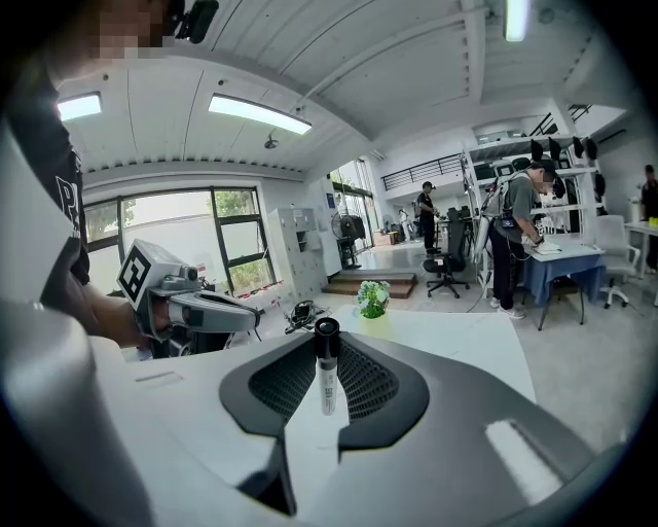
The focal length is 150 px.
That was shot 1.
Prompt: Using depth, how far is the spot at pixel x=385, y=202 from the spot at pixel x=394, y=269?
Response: Around 3.16 m.

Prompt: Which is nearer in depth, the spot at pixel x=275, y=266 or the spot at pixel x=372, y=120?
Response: The spot at pixel x=372, y=120.

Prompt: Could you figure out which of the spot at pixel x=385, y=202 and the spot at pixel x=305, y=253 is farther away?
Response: The spot at pixel x=385, y=202.

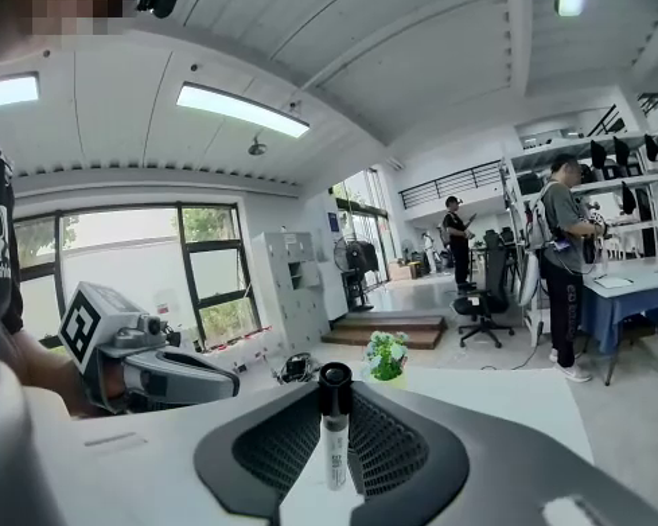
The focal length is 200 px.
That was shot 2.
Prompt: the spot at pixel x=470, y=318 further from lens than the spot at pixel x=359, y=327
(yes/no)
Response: No.

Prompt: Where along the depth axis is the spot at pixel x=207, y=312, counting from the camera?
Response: Around 2.68 m.

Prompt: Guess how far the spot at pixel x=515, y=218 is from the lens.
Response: Around 1.82 m.

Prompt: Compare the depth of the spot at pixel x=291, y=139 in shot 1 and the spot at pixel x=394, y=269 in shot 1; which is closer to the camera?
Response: The spot at pixel x=291, y=139 in shot 1.

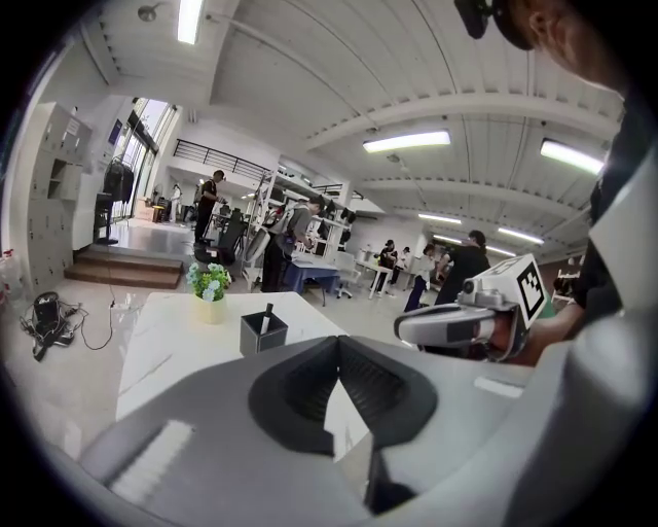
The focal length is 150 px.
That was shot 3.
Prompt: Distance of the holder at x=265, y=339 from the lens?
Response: Around 0.31 m.

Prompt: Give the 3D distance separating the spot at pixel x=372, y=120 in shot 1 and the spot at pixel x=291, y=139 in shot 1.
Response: Around 1.39 m.

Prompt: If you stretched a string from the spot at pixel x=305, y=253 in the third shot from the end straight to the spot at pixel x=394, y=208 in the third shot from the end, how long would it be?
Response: Around 4.16 m.

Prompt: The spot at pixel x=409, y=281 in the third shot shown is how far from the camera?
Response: Around 5.29 m.

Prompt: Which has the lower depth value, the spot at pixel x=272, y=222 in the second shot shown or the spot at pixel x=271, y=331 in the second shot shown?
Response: The spot at pixel x=271, y=331 in the second shot shown.

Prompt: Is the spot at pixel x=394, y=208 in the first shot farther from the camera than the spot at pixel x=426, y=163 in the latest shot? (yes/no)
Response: Yes.

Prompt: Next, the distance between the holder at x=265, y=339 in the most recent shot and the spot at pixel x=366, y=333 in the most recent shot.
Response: Around 2.04 m.

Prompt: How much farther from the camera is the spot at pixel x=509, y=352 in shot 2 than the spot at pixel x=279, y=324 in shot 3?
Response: 1.04 m.

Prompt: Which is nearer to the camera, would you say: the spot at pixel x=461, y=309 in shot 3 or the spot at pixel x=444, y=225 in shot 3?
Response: The spot at pixel x=461, y=309 in shot 3.

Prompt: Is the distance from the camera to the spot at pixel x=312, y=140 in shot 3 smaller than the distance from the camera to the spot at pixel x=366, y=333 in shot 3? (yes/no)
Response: No.

